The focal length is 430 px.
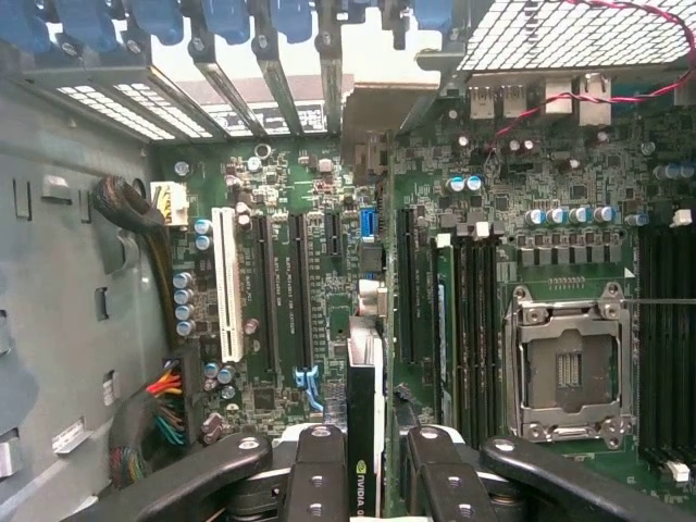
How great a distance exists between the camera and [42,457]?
0.486 ft

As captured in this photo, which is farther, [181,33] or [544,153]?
[544,153]

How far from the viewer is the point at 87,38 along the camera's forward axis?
12.6 centimetres

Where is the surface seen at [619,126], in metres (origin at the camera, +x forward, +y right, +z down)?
(0.247, 0.159, -0.081)

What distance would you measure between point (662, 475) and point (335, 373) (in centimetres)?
20.0

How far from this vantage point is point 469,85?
0.732 ft

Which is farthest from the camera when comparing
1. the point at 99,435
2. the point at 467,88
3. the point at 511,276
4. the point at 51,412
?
the point at 511,276

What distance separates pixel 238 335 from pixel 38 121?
136 mm

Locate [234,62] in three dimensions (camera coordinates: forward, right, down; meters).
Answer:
(0.141, -0.037, -0.068)

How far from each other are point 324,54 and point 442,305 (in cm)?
14.7

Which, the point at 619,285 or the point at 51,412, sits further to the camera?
the point at 619,285

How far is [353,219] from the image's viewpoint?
24.8 cm

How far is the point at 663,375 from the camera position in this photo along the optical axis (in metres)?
0.254

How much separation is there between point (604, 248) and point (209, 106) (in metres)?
0.226

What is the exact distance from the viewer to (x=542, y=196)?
0.815ft

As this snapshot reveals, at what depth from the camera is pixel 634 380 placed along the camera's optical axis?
256mm

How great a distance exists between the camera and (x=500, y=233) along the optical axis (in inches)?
9.08
